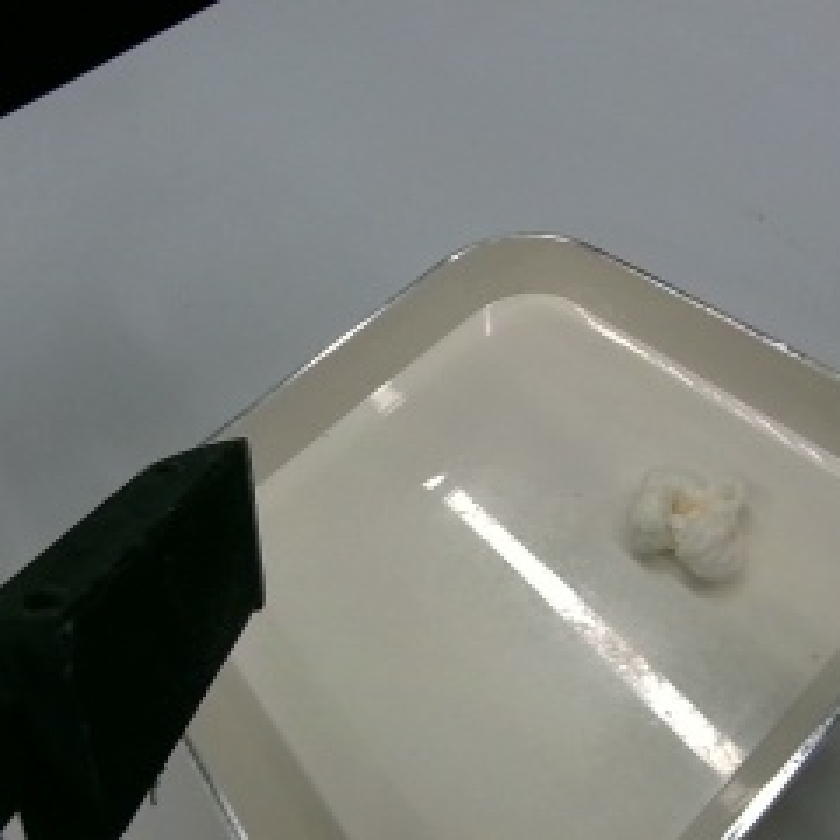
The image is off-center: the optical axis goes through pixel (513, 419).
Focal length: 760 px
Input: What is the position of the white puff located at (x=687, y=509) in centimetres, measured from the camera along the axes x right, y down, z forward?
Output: (3.7, 1.9, 16.2)
